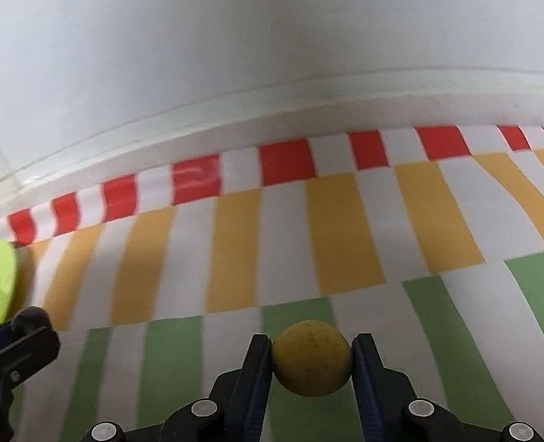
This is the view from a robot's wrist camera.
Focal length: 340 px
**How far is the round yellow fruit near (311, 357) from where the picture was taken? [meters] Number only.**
0.099

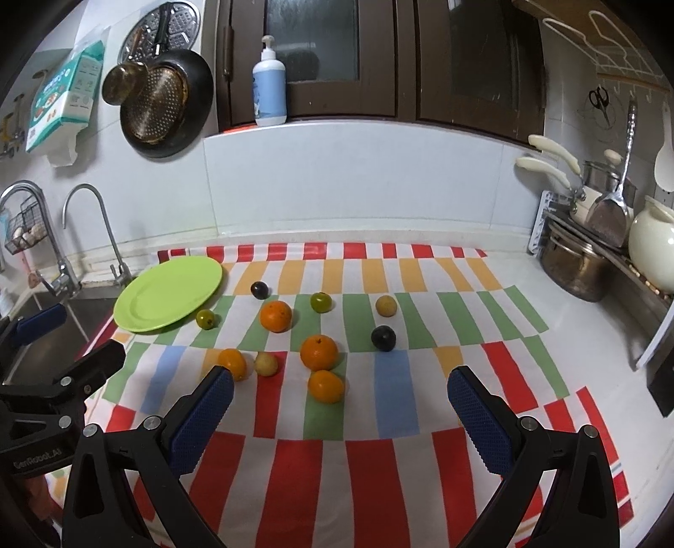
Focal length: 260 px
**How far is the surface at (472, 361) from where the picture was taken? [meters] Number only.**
0.275

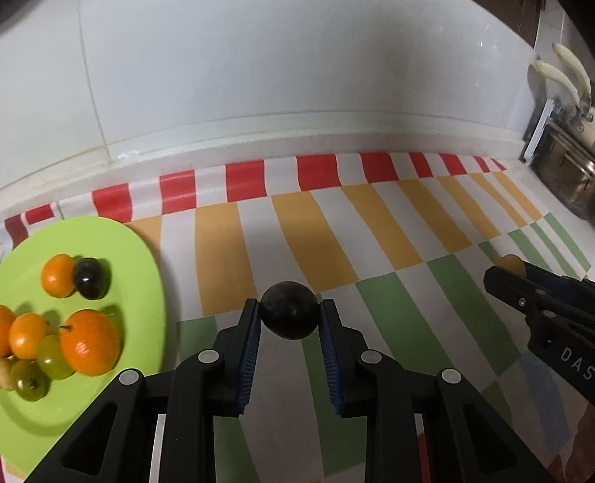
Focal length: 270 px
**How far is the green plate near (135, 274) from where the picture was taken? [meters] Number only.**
0.157

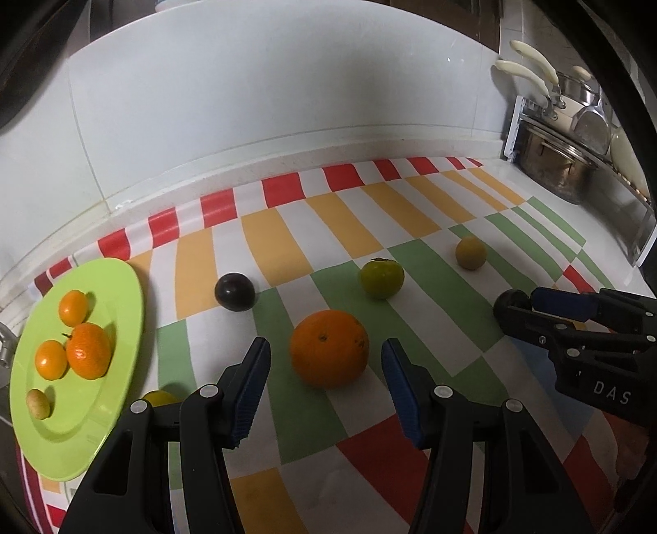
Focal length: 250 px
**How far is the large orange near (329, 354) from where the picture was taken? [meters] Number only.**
0.113

